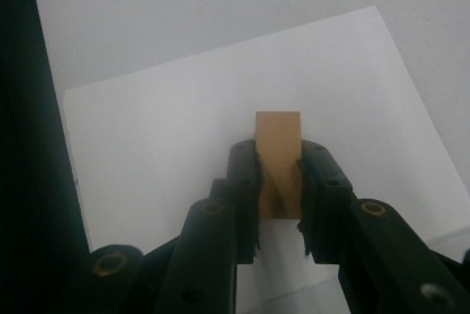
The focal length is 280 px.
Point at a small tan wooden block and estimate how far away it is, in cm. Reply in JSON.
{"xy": [278, 124], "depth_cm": 9.3}
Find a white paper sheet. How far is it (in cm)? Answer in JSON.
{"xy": [158, 121], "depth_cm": 11.8}
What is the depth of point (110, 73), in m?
0.123
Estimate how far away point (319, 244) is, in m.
0.077
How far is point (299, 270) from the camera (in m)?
0.106
